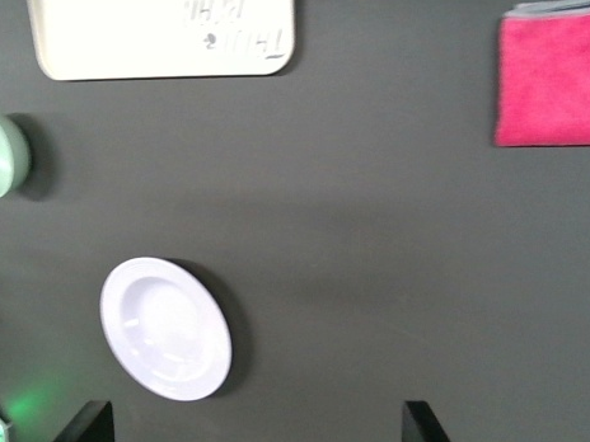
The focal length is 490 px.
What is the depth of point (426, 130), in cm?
49.3
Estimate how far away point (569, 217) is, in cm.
46.3
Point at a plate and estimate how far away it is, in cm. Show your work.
Pixel: (165, 328)
Endpoints: (110, 274), (220, 384)
Apparent size = √((220 − 110)² + (384 − 274)²) = 156 px
Real size ≈ 21.9 cm
Depth = focal length × real size ÷ apparent size = 490 × 21.9 ÷ 156 = 68.8 cm
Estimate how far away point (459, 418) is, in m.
0.57
